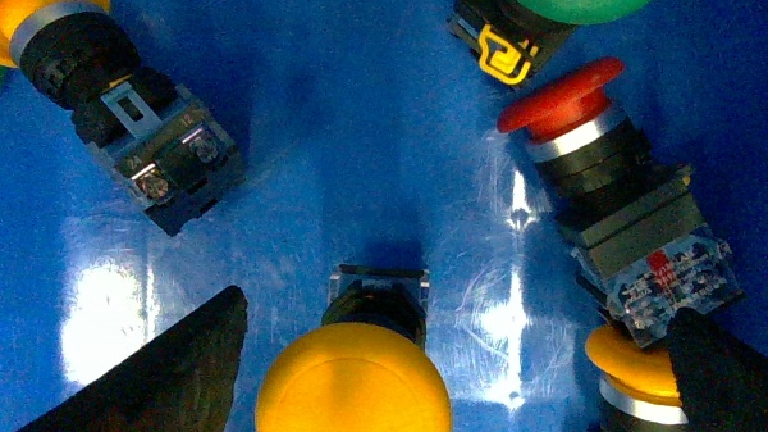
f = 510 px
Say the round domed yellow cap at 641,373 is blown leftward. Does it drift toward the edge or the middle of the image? The middle.
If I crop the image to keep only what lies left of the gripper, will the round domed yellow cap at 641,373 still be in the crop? No.
